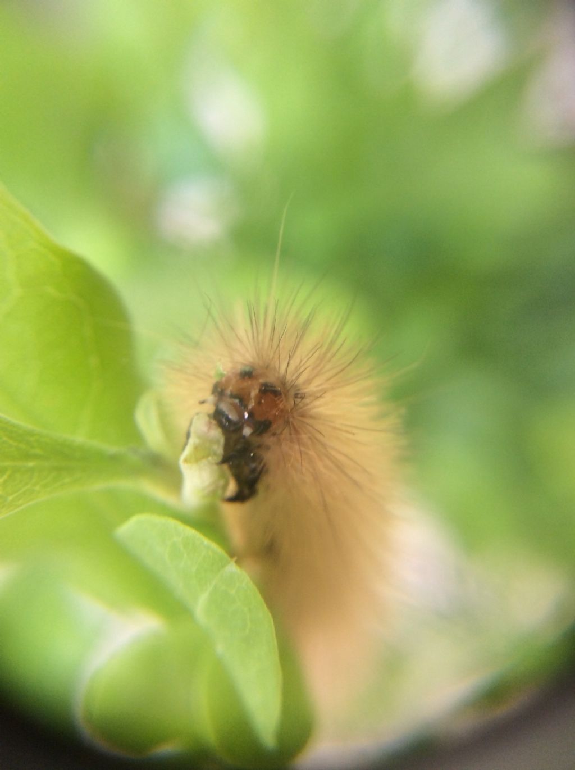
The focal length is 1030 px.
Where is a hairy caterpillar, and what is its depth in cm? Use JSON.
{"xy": [301, 470], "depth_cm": 4.2}
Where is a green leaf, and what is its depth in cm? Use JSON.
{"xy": [218, 609], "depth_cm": 3.5}
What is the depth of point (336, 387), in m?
0.04
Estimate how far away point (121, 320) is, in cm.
4.0
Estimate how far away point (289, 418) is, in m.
0.04
